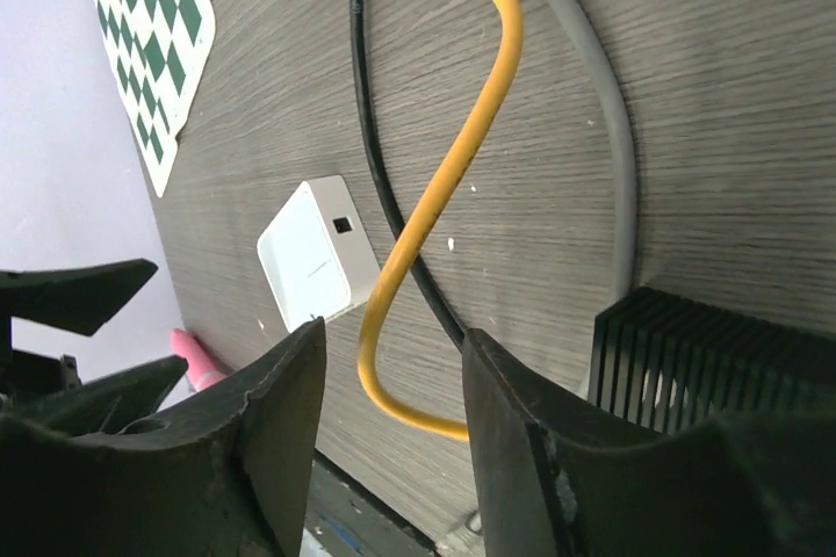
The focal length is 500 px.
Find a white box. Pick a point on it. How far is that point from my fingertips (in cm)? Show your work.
Where the fingertips would meet: at (388, 337), depth ≈ 14.9 cm
White box: at (318, 261), depth ≈ 27.4 cm
Forward = object depth - fingertip depth = 27.4 - 14.9 = 12.5 cm
Right of the fingertips ≈ -4.1 cm
Down from the fingertips ≈ -2.7 cm
Straight-line distance = √(forward² + right² + down²) = √(12.5² + (-4.1)² + (-2.7)²) = 13.4 cm
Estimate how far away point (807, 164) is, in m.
0.115
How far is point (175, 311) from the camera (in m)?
0.775
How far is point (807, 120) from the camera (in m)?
0.113
